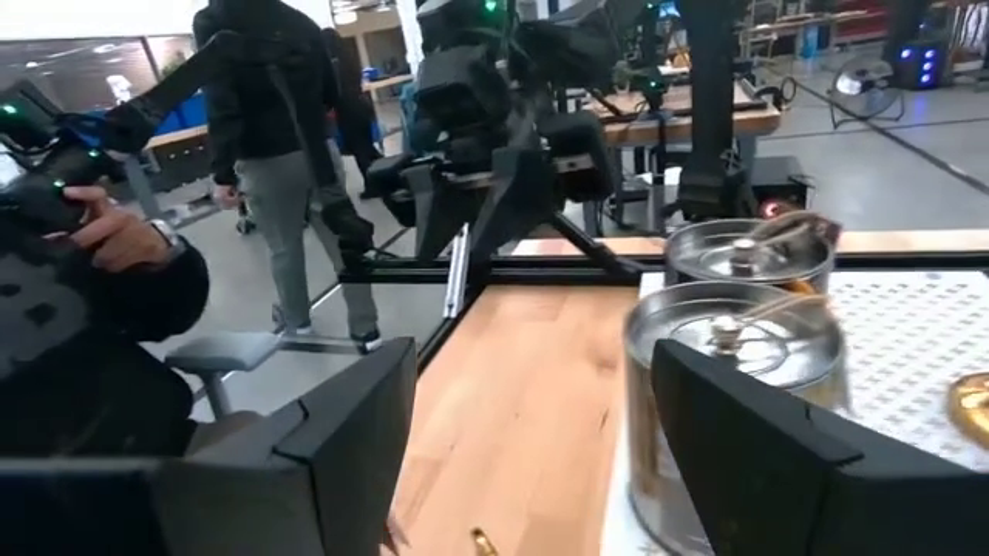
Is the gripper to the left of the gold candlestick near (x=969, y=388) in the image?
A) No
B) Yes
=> B)
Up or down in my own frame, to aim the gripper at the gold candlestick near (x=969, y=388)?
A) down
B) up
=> A)
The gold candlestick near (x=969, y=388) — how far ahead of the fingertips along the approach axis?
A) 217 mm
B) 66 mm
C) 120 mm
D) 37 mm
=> C)
